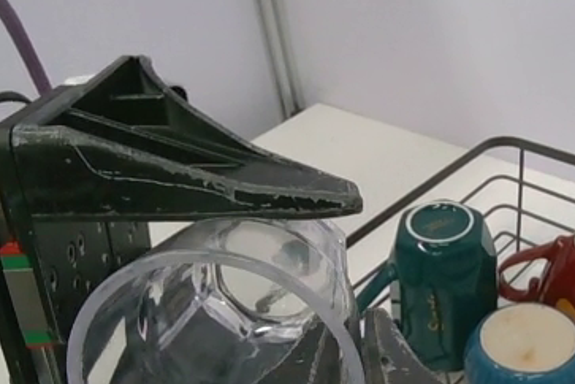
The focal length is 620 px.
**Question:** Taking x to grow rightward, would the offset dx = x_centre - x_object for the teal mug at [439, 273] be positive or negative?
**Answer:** negative

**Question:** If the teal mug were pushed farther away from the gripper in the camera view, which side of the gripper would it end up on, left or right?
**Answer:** right

